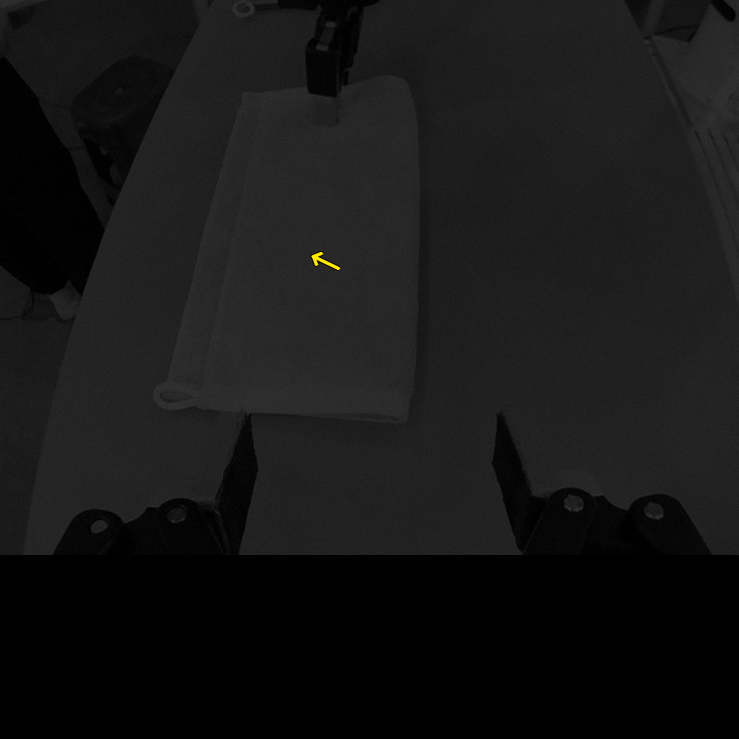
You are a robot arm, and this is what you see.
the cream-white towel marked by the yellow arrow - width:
19 cm
